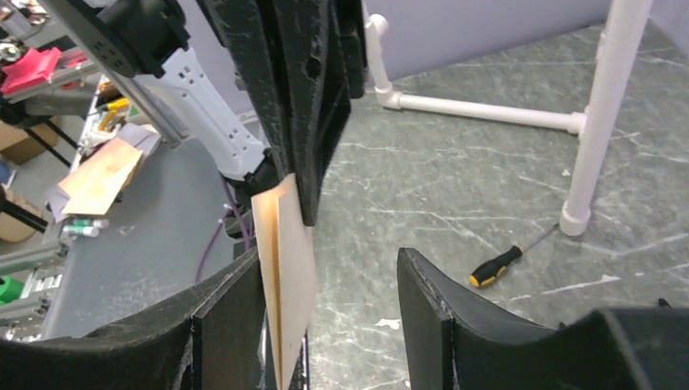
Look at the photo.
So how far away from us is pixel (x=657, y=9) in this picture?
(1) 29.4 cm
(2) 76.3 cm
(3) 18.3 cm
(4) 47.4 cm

(2)

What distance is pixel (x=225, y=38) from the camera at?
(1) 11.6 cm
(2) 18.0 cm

(2)

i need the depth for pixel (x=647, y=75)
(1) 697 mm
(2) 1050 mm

(1)

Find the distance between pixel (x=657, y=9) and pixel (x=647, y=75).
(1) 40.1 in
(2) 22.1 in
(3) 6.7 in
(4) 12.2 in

(3)

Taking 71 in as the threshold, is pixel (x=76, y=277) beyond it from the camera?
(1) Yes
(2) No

(2)

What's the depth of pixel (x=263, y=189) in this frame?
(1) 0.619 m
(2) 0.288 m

(1)

